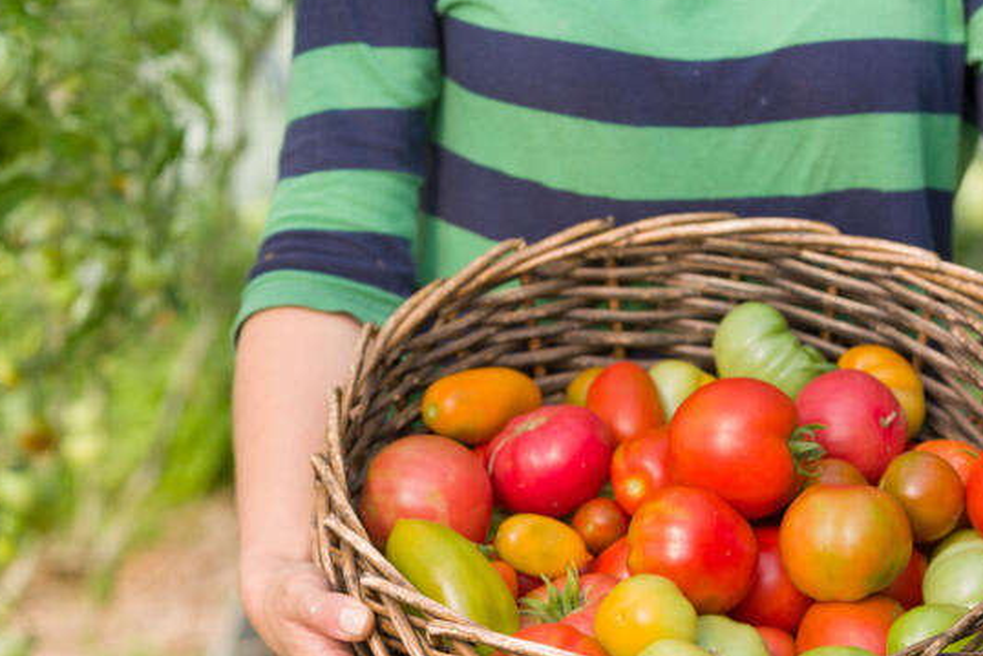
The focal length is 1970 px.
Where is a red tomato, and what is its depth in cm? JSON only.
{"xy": [695, 545], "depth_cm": 101.6}
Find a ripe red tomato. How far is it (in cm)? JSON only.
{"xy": [737, 444], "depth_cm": 105.8}
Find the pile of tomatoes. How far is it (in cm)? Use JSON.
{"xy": [706, 507], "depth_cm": 103.4}
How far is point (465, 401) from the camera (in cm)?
112.0
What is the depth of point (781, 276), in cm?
116.1
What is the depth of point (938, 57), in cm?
113.1
